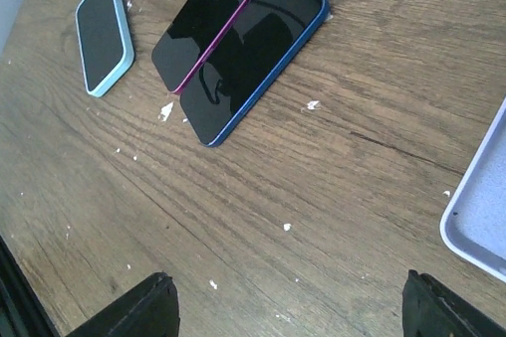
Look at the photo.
Relative to the jaws, the side-to-side position of the phone case at (126,62) is 17.4cm to the left.
The planar move that aligns the end effector with the blue-edged phone at (288,8) is 0.2cm to the left and 5.0cm up.
Moving straight along its axis, the tool tip reaches the level of the phone case at (126,62) after 33.9cm.
